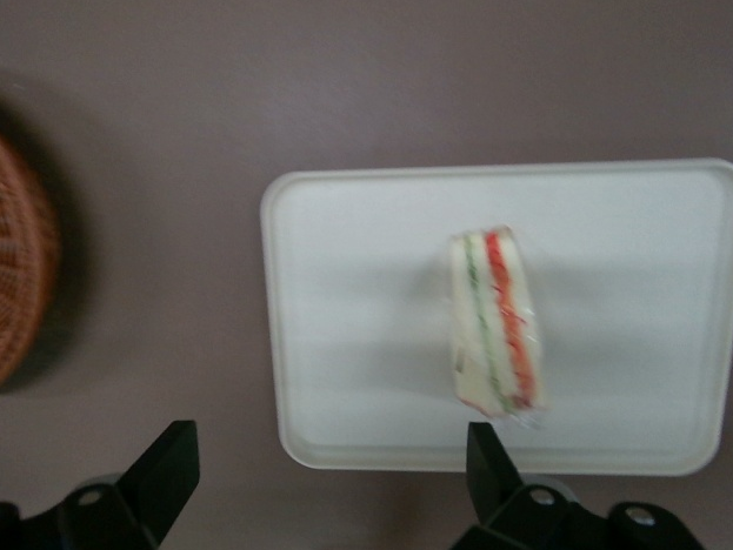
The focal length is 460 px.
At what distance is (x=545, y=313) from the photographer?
1.245ft

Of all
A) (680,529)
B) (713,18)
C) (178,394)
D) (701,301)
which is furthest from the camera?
(178,394)

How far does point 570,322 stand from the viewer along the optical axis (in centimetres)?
37.9

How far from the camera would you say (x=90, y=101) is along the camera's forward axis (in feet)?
1.248

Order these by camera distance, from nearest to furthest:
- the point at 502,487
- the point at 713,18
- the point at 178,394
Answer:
the point at 502,487
the point at 713,18
the point at 178,394

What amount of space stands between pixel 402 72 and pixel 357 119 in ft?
0.163

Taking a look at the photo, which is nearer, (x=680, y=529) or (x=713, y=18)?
(x=680, y=529)

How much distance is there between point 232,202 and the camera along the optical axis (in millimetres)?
388

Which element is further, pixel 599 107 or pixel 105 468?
pixel 105 468

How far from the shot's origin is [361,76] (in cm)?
35.8

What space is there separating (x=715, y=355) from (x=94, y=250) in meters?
0.540

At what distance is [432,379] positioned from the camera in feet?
1.314

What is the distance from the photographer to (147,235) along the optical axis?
399 mm

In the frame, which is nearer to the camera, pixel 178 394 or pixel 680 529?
pixel 680 529

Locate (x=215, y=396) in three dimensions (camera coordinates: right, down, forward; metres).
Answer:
(-0.141, 0.114, 0.426)

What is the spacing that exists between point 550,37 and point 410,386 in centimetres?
30.0

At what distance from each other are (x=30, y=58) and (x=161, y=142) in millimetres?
124

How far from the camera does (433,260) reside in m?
0.380

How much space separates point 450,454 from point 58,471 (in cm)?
39.2

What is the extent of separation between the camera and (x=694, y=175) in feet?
1.140

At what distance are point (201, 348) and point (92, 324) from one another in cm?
10.5

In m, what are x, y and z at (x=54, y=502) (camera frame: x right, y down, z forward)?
(-0.320, 0.234, 0.466)

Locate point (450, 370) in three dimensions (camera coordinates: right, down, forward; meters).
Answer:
(0.073, 0.084, 0.398)
